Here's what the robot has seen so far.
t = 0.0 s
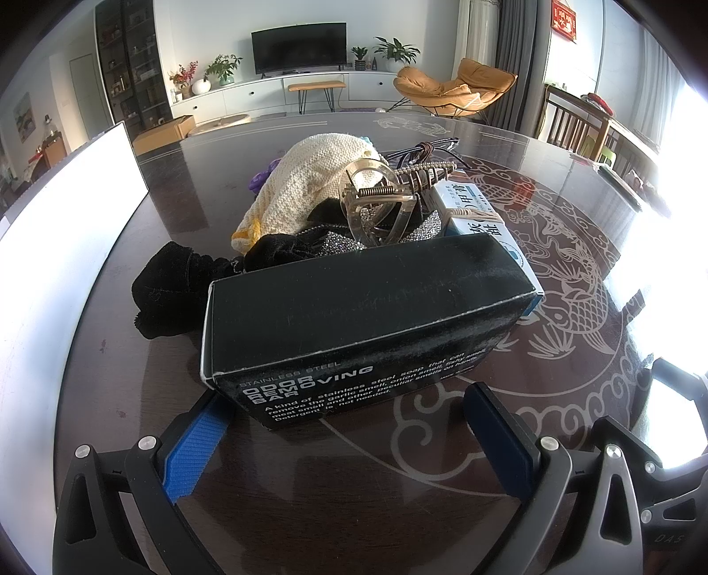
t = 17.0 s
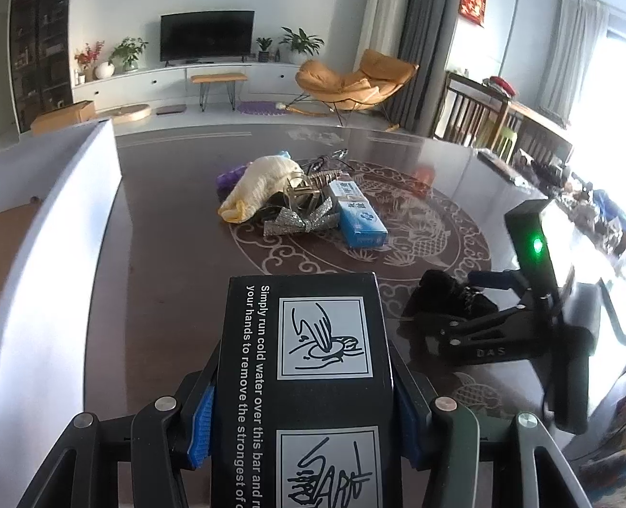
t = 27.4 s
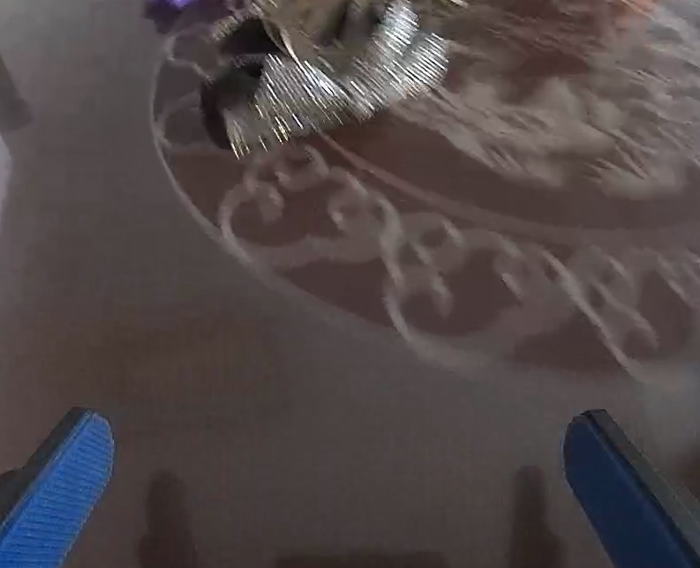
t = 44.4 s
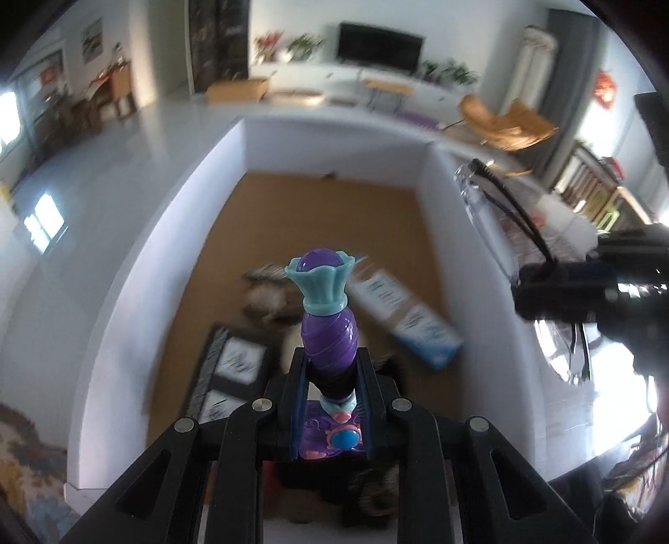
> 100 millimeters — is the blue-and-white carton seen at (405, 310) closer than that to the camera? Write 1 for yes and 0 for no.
0
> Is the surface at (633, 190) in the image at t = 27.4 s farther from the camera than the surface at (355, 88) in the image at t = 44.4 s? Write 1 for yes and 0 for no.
0
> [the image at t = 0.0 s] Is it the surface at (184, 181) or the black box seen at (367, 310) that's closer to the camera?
black box seen at (367, 310)
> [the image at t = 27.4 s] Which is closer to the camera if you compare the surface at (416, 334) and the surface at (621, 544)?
surface at (621, 544)
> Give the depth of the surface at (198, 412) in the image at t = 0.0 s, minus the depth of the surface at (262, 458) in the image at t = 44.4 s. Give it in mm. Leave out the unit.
20
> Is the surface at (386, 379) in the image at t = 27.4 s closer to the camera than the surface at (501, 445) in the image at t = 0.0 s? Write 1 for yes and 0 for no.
0
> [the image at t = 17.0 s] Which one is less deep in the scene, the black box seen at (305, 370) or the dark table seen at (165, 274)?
black box
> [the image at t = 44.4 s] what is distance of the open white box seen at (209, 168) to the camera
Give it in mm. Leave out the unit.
218
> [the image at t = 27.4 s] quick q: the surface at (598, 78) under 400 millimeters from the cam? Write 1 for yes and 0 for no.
1
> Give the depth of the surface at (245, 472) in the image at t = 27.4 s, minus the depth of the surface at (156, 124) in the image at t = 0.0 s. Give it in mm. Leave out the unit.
-1738
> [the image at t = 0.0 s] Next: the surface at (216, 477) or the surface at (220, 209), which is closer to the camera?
surface at (216, 477)
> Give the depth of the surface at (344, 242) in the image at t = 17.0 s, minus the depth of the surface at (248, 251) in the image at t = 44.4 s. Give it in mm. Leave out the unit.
89
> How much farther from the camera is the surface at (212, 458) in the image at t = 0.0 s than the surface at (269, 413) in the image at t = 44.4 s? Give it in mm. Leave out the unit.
29
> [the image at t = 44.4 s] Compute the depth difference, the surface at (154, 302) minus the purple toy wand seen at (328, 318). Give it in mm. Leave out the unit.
78
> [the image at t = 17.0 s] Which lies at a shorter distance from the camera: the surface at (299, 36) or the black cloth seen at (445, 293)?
black cloth seen at (445, 293)
